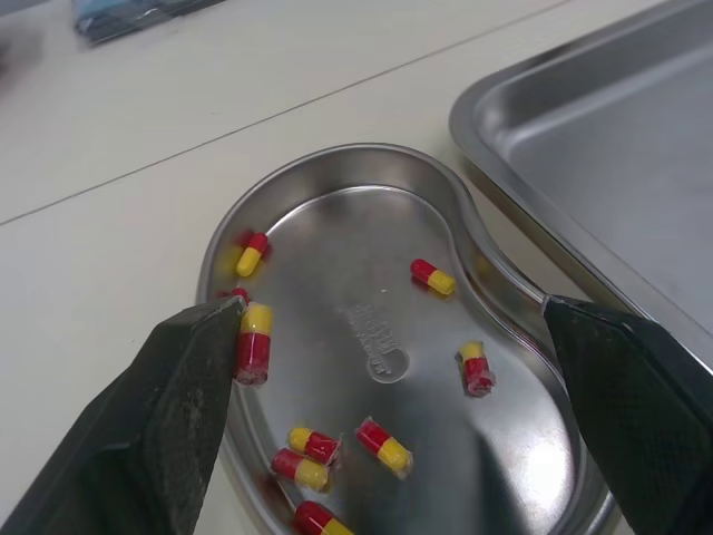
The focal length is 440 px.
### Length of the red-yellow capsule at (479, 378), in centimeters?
about 1.7 cm

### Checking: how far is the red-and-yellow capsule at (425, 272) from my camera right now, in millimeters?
about 166 mm

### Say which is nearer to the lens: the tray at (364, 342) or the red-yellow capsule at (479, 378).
the red-yellow capsule

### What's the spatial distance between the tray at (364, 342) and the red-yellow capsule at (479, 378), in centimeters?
about 4.1 cm

